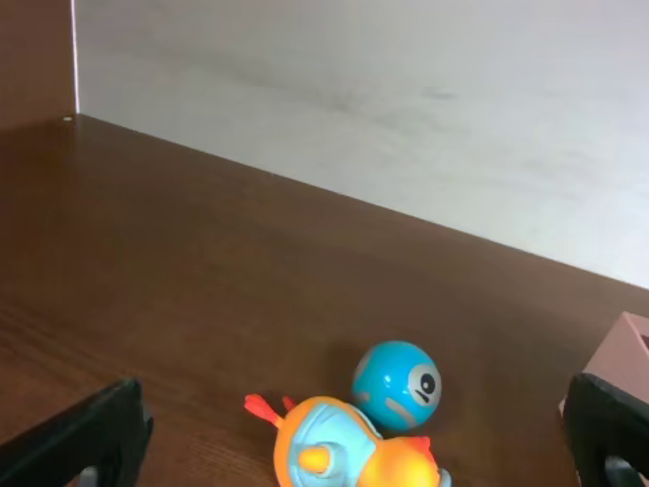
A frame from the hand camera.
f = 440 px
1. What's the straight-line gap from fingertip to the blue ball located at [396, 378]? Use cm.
18.4 cm away.
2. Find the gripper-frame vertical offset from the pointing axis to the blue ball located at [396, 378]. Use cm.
In gripper coordinates, the vertical correction needed to align with the blue ball located at [396, 378] is 12.1 cm down.
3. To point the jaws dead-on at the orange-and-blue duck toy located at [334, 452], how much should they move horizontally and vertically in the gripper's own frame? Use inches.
The gripper should go 0.5 in left and 4.7 in down.
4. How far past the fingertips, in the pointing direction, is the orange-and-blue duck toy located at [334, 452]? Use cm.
8.1 cm along the approach axis.
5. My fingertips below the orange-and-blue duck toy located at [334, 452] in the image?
No.
